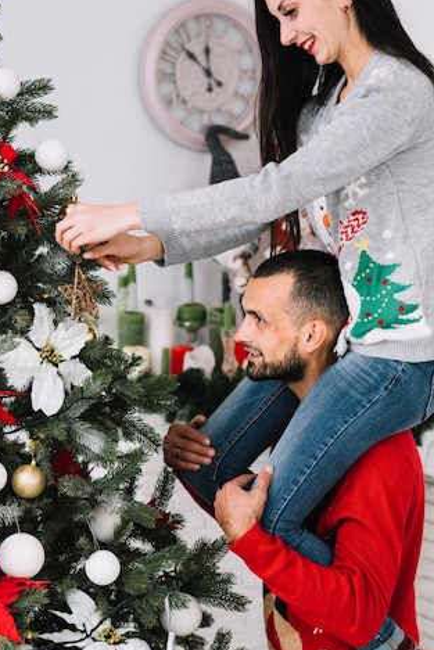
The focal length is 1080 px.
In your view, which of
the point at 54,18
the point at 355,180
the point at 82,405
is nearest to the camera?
the point at 82,405

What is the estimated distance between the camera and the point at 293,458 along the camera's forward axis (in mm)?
1763

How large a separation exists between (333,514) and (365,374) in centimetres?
26

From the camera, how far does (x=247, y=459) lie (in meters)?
2.02

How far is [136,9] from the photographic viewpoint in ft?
10.1

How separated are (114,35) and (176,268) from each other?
2.24ft

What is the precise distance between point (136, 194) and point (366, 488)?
154 centimetres

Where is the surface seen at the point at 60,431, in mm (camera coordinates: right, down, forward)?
(-222, 151, 1520)

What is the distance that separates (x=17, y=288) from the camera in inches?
61.9

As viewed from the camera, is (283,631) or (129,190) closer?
(283,631)

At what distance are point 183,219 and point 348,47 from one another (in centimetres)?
45

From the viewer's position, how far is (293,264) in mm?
1878

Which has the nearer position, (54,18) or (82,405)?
(82,405)

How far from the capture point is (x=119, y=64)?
10.0ft

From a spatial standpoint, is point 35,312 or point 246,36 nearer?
point 35,312

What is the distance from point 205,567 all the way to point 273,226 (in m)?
0.75

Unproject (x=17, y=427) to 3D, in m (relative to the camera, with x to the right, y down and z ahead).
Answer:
(-0.29, 0.15, 1.54)

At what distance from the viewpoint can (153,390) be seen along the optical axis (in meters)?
1.63

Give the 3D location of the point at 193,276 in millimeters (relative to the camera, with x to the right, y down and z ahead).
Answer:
(-70, -144, 3220)

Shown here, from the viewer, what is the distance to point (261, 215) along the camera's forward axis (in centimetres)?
167

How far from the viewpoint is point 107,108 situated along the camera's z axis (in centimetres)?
306

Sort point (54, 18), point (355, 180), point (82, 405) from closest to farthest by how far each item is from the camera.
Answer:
1. point (82, 405)
2. point (355, 180)
3. point (54, 18)

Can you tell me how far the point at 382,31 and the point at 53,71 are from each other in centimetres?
137
